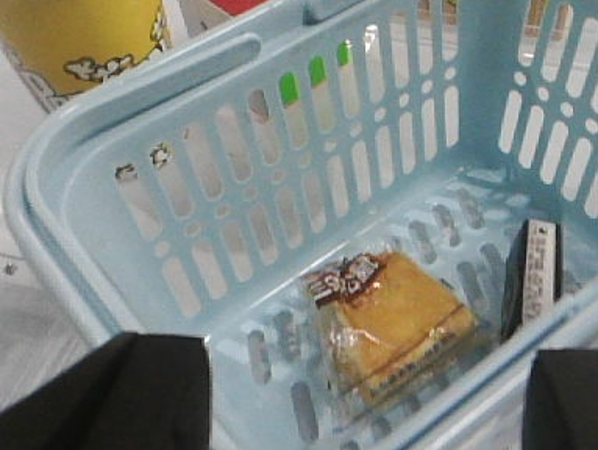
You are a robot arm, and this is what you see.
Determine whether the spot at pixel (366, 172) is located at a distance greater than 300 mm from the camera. yes
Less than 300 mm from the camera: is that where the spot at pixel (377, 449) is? yes
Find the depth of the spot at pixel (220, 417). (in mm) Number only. 439
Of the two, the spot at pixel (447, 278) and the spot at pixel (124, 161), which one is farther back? spot at pixel (447, 278)
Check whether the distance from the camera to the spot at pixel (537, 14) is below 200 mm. no
